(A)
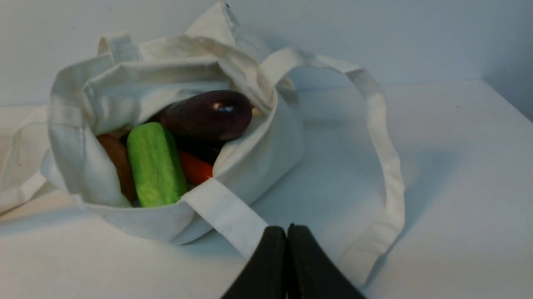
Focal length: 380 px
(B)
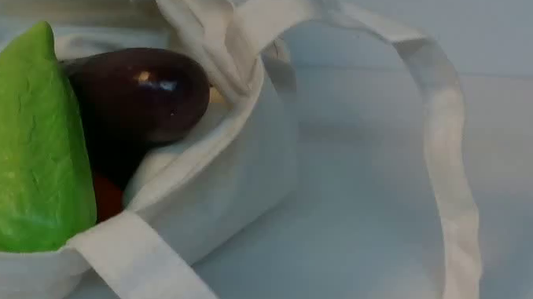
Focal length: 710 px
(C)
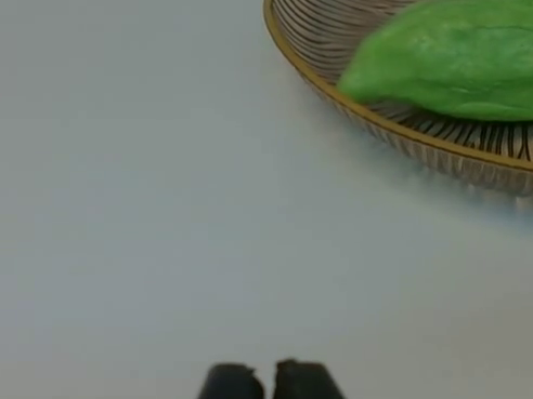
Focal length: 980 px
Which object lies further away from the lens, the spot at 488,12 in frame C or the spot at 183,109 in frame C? The spot at 183,109 in frame C.
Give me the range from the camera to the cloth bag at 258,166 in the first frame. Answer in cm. 31.5 centimeters.
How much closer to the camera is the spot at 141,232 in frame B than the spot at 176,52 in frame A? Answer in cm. 11.7 centimeters.
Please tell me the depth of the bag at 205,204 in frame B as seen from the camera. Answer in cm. 31.2 centimeters.
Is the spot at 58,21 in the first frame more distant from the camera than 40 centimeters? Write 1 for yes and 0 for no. 1
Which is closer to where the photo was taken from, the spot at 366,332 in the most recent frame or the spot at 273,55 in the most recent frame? The spot at 366,332 in the most recent frame.
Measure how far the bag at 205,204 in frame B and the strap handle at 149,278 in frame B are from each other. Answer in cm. 6.6 centimeters.
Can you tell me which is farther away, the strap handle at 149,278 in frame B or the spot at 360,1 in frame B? The spot at 360,1 in frame B.
